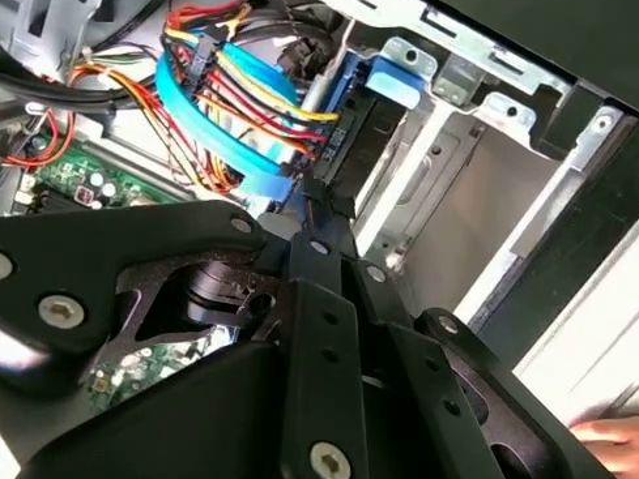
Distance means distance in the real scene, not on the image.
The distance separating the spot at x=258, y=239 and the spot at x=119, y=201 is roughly 10 inches.
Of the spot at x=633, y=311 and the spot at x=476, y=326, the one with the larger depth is the spot at x=633, y=311.
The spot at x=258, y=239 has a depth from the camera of 4 inches.
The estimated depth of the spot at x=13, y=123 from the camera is 11 inches.
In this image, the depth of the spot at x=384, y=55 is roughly 6 inches.
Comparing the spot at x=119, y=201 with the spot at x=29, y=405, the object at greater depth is the spot at x=119, y=201.
